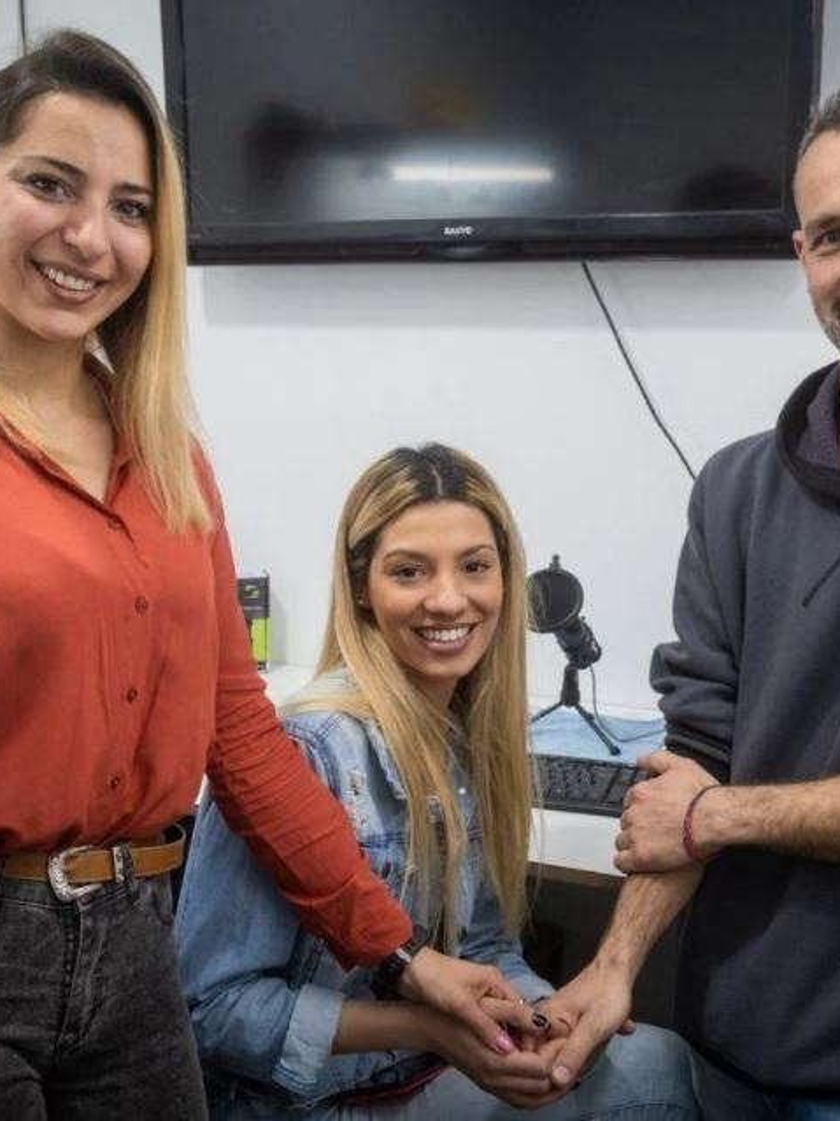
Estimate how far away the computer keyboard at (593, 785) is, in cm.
217.0
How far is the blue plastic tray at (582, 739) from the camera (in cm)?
245.5
